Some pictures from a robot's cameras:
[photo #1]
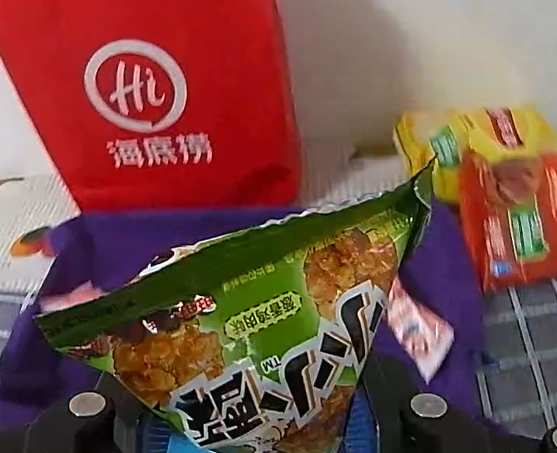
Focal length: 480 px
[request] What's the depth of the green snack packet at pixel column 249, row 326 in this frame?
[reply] 81mm
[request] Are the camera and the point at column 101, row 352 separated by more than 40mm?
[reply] Yes
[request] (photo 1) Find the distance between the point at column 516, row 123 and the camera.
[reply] 422mm
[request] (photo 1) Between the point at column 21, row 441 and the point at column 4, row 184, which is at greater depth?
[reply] The point at column 4, row 184
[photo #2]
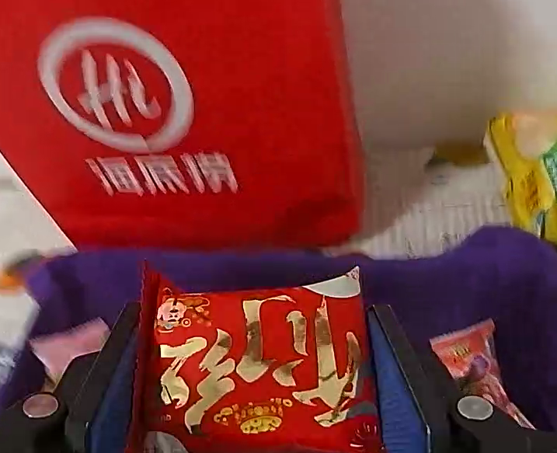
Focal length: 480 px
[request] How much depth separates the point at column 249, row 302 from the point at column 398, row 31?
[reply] 209mm
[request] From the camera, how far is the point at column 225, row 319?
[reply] 107mm
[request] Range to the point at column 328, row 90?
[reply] 223mm
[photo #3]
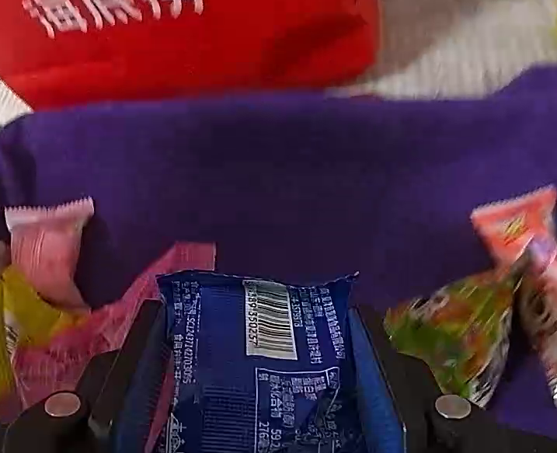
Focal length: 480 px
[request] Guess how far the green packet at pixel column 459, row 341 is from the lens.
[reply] 134mm
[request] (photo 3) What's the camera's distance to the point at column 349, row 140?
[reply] 209mm
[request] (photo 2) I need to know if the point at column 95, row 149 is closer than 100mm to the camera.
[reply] No
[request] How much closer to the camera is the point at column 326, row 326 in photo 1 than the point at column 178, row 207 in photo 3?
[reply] 148mm
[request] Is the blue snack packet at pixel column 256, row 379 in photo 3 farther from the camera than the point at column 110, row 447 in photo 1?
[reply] Yes
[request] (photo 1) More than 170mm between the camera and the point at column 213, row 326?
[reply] No
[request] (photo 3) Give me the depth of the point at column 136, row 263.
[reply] 231mm
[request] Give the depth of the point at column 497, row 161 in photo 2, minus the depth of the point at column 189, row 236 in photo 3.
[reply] 94mm
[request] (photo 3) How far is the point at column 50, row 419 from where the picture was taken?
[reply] 69mm
